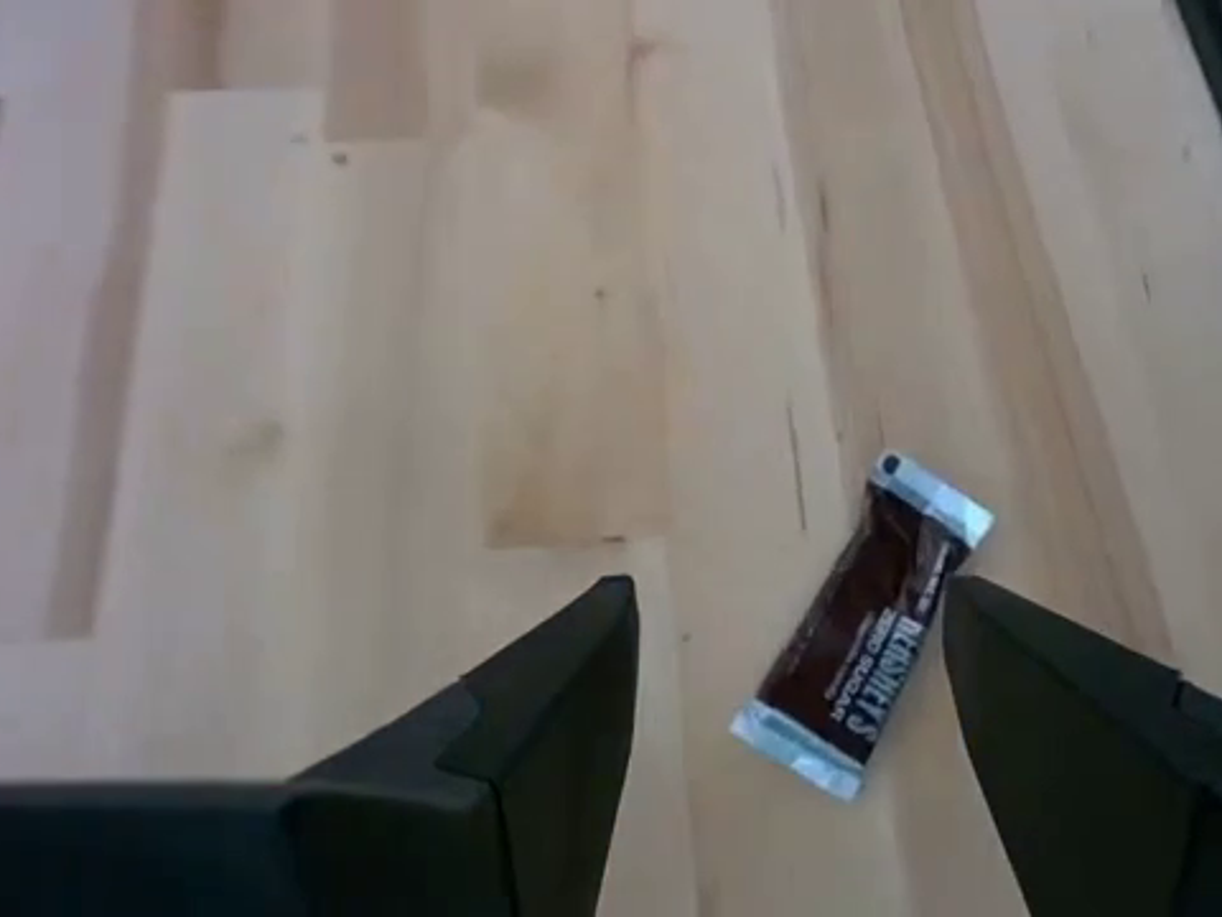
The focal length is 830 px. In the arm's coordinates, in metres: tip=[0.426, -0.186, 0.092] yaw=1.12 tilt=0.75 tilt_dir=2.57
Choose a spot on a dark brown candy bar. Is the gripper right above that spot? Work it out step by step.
Dark brown candy bar: pixel (810, 722)
Going straight down, the gripper lands at: (725, 696)
Gap right in the picture ≈ 0.019 m
Gap up in the picture ≈ -0.007 m
Picture right, in the arm's axes = (cos(yaw), sin(yaw)) = (cos(1.12), sin(1.12)) = (0.436, 0.900)
Picture up, in the arm's axes = (-sin(yaw), cos(yaw)) = (-0.900, 0.436)
Move = gap right × picture right + gap up × picture up = 0.019 × (0.436, 0.900) + (-0.007) × (-0.900, 0.436) = (0.015, 0.014) m
Target = tip + move = (0.426, -0.186) + (0.015, 0.014) = (0.441, -0.172) m
Length of the move = √(0.015² + 0.014²) = 0.021 m
Lined up (within 0.02 m)? 0.021 ≥ 0.02, so no
